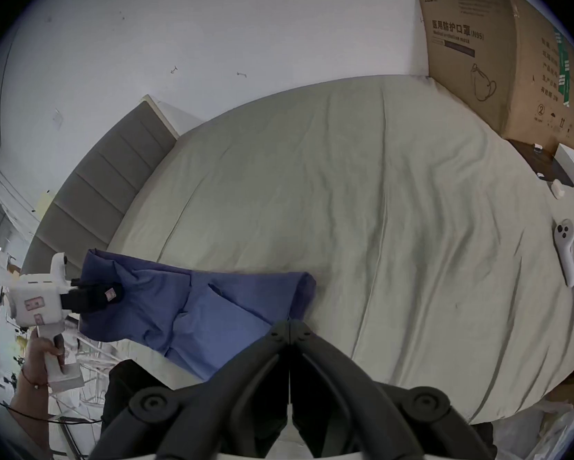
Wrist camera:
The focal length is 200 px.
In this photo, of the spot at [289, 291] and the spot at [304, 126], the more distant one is the spot at [304, 126].
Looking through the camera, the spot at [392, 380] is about 161 millimetres away.
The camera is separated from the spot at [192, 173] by 614 millimetres.
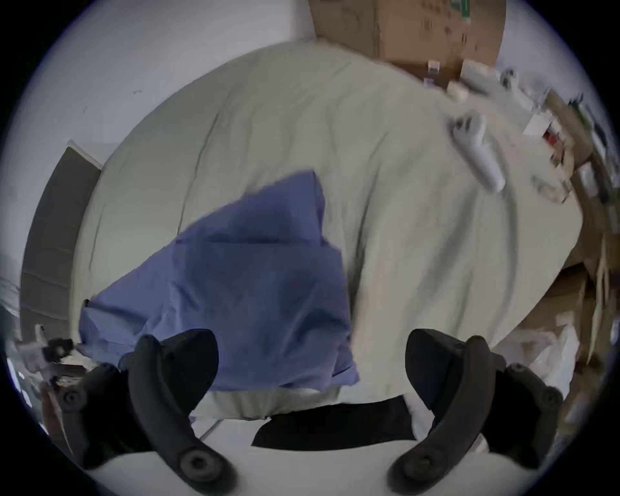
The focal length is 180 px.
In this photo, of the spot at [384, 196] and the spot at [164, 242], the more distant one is the spot at [164, 242].
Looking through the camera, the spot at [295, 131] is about 224 millimetres away.
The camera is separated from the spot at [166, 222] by 221 millimetres.
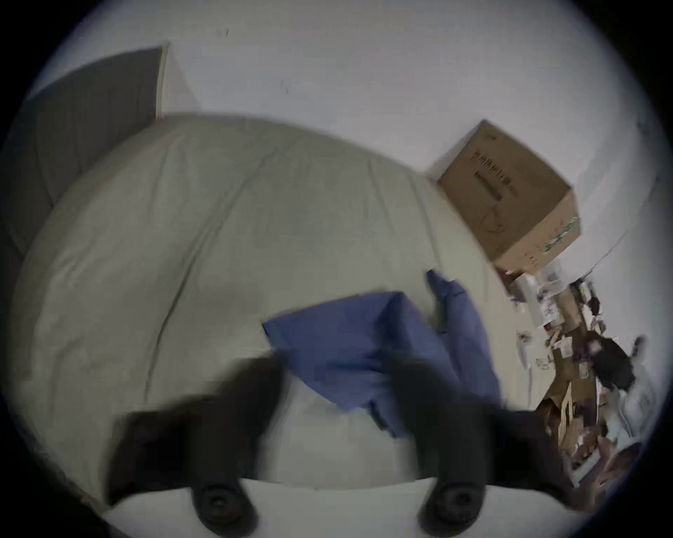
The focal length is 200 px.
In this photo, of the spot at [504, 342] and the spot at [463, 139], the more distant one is the spot at [463, 139].
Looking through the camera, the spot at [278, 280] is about 263 millimetres away.
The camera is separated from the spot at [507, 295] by 580 millimetres.
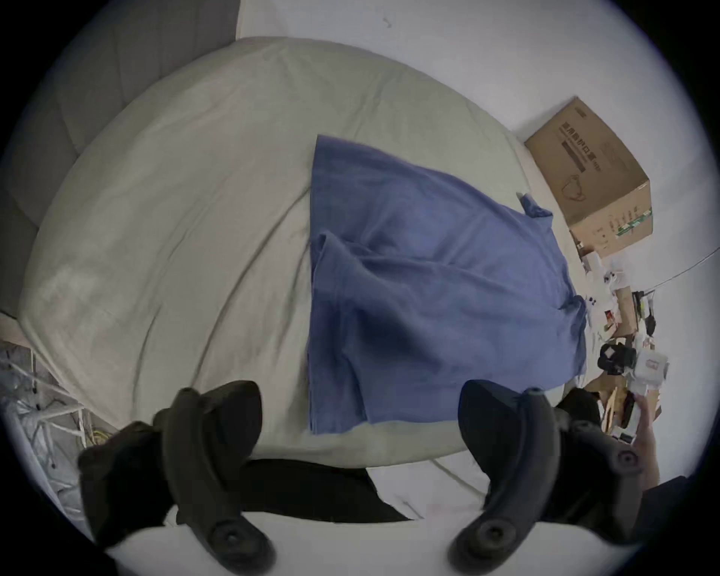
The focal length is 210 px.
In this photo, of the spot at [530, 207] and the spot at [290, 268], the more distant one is the spot at [530, 207].
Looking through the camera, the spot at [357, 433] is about 152 millimetres away.
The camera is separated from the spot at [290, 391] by 145 millimetres.
